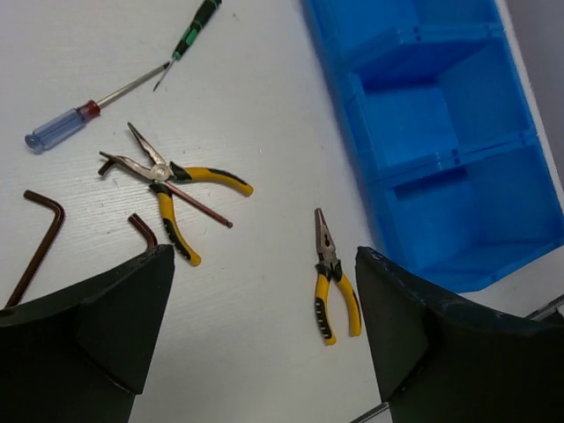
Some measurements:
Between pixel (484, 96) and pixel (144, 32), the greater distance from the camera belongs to pixel (484, 96).
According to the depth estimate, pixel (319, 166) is 45 cm from the camera.
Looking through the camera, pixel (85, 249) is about 34 cm away.
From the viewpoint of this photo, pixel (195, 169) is 38 cm away.
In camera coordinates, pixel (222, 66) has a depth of 42 cm.
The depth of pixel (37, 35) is 35 cm.
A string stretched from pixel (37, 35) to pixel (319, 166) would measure 34 cm.
